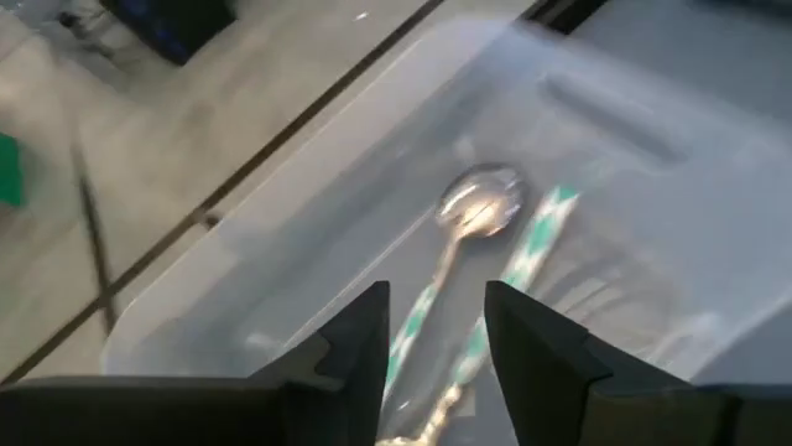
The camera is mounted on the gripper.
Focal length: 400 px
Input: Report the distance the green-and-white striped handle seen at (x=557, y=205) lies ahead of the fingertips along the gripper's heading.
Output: Still 8.1 cm.
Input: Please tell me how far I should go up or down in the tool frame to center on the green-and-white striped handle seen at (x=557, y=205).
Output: Go 0.2 cm up.
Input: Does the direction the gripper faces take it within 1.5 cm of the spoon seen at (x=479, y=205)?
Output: nope
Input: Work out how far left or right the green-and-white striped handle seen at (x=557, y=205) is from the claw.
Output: Something like 6.3 cm right.
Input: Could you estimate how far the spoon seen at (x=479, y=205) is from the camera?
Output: Approximately 20.1 cm.
